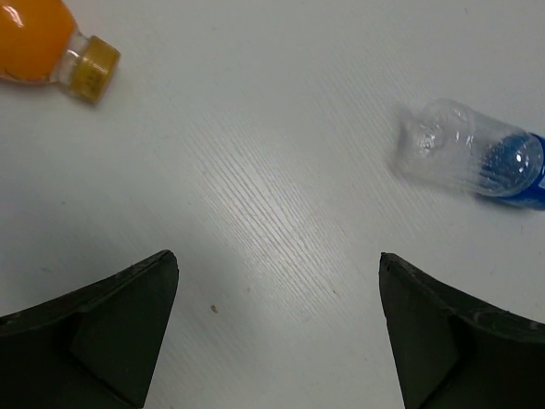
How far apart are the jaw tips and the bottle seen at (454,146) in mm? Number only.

269

